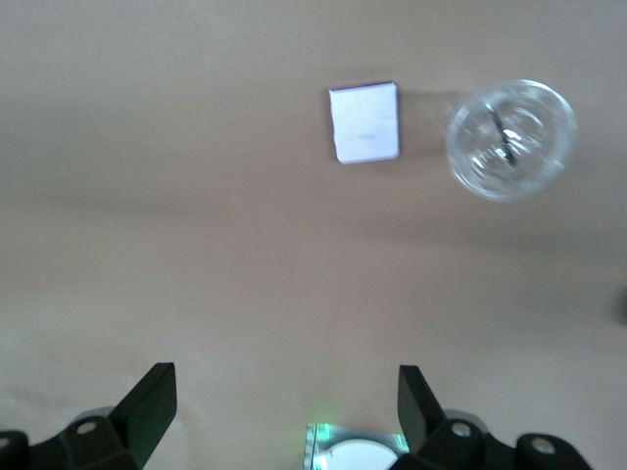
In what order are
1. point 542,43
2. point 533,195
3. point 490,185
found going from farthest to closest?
point 533,195, point 542,43, point 490,185

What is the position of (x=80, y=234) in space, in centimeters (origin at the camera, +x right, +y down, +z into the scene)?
(-35.5, -0.3, 56.8)

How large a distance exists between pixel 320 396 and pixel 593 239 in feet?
1.58

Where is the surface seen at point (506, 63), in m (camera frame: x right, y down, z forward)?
(0.209, -0.191, 0.413)

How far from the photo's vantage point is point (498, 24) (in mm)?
398

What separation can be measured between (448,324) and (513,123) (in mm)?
345

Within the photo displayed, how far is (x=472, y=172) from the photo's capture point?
336 millimetres

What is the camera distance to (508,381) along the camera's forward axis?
608 mm

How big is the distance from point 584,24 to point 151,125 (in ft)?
1.66

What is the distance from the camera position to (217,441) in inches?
29.52

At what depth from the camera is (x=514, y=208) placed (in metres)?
0.48

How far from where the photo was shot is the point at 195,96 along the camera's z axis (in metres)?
0.46

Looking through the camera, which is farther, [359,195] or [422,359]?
[422,359]

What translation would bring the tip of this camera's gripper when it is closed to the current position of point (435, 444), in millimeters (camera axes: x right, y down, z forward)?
(42, -5, -65)

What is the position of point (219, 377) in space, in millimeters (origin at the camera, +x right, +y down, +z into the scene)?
(-170, 250, 670)

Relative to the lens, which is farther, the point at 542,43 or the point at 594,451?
the point at 594,451

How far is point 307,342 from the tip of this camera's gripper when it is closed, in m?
0.46

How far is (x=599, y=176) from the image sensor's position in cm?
45.6

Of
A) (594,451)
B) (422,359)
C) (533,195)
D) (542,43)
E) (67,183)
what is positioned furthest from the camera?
(594,451)

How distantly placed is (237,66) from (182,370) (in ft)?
1.70

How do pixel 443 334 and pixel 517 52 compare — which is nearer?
pixel 517 52

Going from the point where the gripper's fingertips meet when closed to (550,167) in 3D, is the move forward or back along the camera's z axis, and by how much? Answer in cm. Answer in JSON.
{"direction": "forward", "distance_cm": 15.7}

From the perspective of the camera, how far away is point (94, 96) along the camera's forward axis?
475 mm

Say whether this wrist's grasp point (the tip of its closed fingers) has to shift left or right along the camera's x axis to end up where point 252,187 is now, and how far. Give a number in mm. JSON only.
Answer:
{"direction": "left", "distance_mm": 74}

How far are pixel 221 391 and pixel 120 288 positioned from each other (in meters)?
0.26

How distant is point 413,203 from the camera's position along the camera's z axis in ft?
1.62

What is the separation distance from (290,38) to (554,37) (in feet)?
0.93
